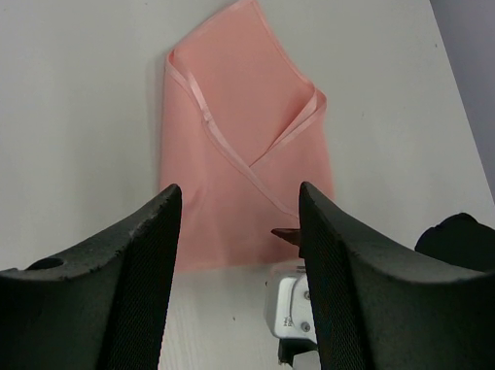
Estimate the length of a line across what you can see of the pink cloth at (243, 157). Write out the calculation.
Real size ≈ 31.8 cm
Endpoints: (232, 5), (252, 263)
Size in pixels = √((252 - 232)² + (263 - 5)²) = 259 px
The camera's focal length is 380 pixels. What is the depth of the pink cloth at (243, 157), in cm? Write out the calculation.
Depth = focal length × real size / size in pixels = 380 × 31.8 / 259 = 46.7 cm
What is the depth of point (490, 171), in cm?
75.0
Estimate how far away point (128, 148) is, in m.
0.389
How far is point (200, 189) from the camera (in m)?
0.415
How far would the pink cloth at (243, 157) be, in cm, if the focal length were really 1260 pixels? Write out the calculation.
Depth = focal length × real size / size in pixels = 1260 × 31.8 / 259 = 154.7 cm
